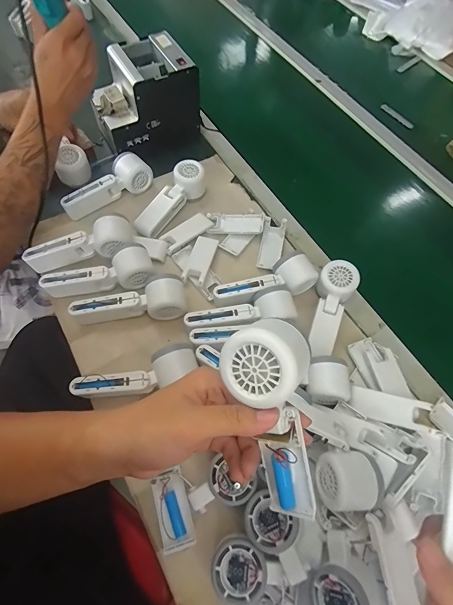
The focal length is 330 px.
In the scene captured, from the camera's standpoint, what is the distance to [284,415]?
246 millimetres

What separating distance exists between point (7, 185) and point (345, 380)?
1.766ft

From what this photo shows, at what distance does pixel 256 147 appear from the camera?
2.759 feet

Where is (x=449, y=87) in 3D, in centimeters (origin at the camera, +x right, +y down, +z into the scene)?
(60.9, -58.7, 91.8)

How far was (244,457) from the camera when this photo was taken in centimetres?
26.4

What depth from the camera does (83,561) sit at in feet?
1.494

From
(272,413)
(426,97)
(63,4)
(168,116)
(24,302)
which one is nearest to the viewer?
(272,413)

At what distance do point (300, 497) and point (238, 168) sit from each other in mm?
583

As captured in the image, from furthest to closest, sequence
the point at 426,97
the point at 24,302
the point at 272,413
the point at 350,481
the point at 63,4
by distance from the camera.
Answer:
the point at 426,97
the point at 24,302
the point at 63,4
the point at 350,481
the point at 272,413

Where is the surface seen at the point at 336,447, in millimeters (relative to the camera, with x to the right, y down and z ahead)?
(127, 169, 383)

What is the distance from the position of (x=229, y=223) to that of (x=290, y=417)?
42.8 cm

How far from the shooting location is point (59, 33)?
0.453 metres

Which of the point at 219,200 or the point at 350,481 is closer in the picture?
the point at 350,481

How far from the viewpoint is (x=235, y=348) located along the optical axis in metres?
0.232

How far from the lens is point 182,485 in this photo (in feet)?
1.333

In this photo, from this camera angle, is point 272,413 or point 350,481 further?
point 350,481

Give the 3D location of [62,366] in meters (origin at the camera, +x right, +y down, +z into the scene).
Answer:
(-0.282, 0.111, 0.561)

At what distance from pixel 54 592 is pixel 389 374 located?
0.543 meters

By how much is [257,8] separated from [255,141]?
2.594 feet

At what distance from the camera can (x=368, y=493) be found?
1.139 feet

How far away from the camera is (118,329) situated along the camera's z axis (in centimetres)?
51.0

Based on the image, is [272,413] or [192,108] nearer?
[272,413]

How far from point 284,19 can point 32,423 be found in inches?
62.95
